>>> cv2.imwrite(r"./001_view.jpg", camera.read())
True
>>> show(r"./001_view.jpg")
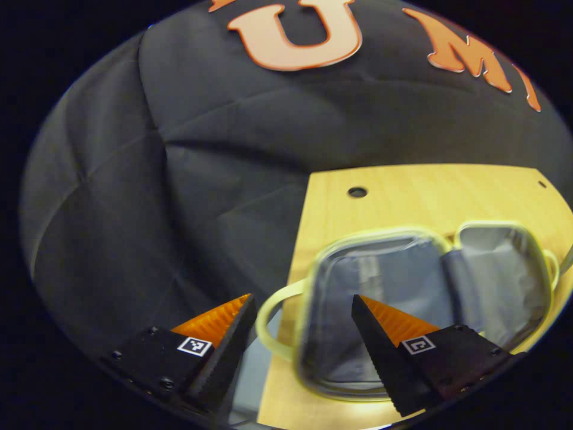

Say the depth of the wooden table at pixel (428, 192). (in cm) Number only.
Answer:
40.0
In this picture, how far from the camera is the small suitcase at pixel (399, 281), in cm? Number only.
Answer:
22.4
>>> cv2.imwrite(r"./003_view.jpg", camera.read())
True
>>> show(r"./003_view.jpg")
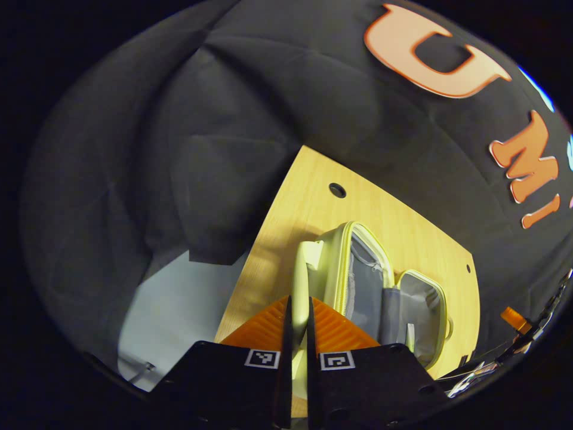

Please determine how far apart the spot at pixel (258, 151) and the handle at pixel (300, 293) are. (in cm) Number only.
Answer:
55.7
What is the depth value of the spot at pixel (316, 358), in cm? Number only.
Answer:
6.2
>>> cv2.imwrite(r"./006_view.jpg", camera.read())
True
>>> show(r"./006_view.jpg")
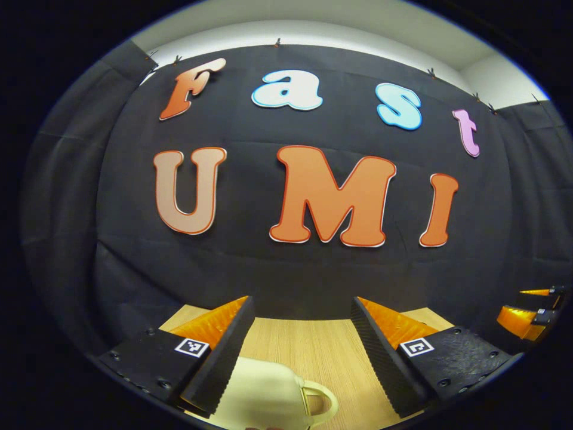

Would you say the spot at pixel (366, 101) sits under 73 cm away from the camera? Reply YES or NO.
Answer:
YES
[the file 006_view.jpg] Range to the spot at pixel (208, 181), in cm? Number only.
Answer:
50.3
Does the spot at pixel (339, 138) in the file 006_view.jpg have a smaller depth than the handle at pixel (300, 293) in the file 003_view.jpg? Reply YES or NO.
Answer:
NO
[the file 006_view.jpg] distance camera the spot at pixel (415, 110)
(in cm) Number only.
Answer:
40.0
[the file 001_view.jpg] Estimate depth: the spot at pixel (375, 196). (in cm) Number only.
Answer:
44.8
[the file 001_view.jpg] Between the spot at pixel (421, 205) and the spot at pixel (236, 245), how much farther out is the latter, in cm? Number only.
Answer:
25.0
